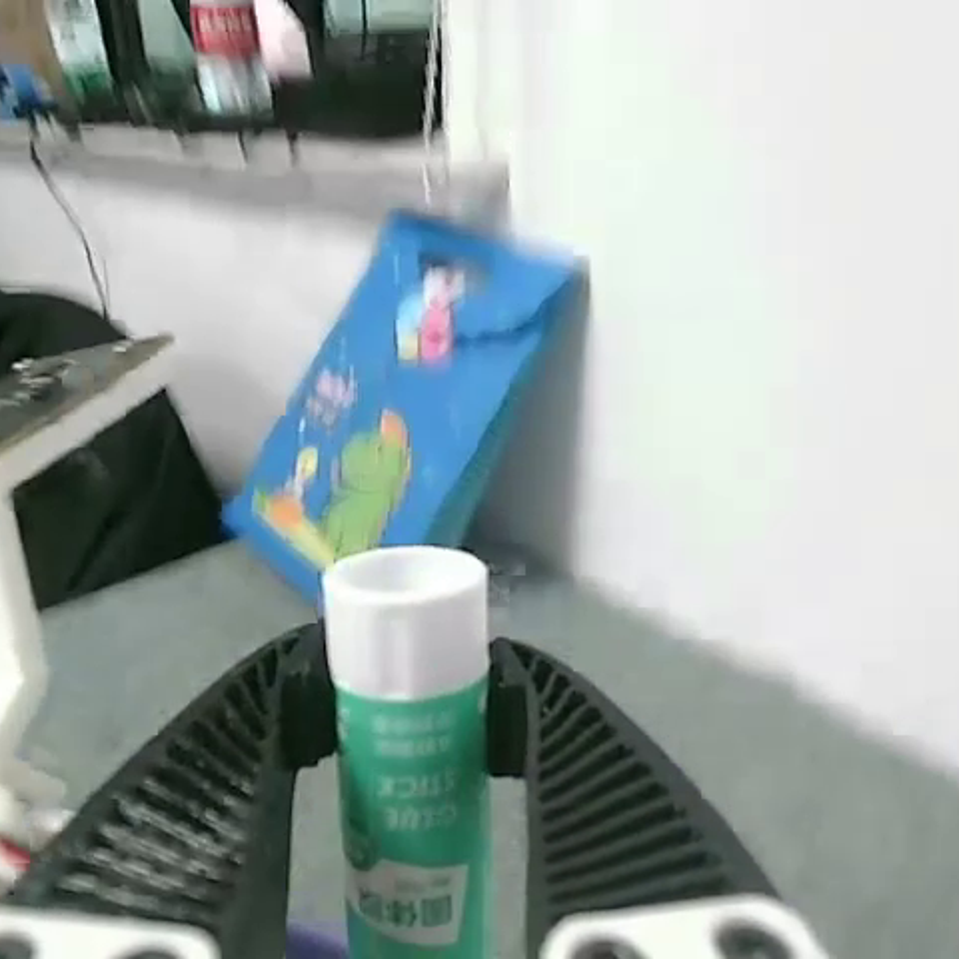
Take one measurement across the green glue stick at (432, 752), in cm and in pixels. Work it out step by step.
True span ≈ 2.0 cm
Opposite edges: (338, 754), (485, 751)
Span in pixels = √((485 − 338)² + (754 − 751)²) = 147 px
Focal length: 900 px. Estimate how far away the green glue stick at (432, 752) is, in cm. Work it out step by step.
Distance = focal length × true span / span in pixels = 900 × 2.0 / 147 = 12.2 cm
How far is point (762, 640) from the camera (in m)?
0.54
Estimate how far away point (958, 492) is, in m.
0.43
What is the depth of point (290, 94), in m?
0.82
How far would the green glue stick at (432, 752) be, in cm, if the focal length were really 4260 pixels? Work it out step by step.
Distance = focal length × true span / span in pixels = 4260 × 2.0 / 147 = 58.0 cm
